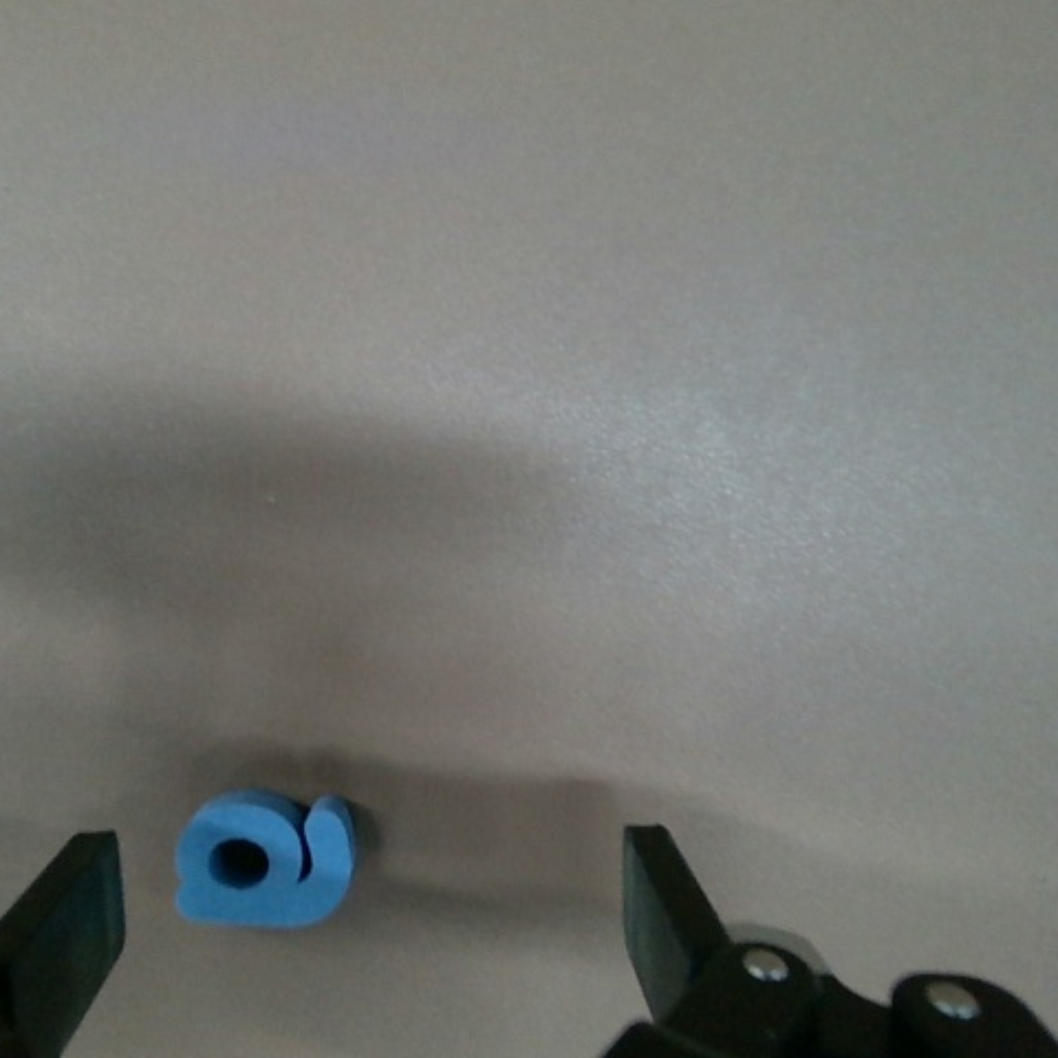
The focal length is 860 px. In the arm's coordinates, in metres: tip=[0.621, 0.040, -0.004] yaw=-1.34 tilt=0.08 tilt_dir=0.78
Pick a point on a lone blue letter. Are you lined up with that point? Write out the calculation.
Lone blue letter: at (263, 854)
Spot straight below the gripper: (375, 837)
Gap right in the picture ≈ -0.022 m
Gap up in the picture ≈ -0.002 m
Picture right, in the arm's axes = (cos(yaw), sin(yaw)) = (cos(-1.34), sin(-1.34)) = (0.229, -0.973)
Picture up, in the arm's axes = (-sin(yaw), cos(yaw)) = (0.973, 0.229)
Move = gap right × picture right + gap up × picture up = -0.022 × (0.229, -0.973) + (-0.002) × (0.973, 0.229) = (-0.007, 0.021) m
Goal = tip + move = (0.621, 0.040) + (-0.007, 0.021) = (0.614, 0.061) m
Length of the move = √((-0.007)² + 0.021²) = 0.022 m
Lined up (within 0.02 m)? 0.022 ≥ 0.02, so no
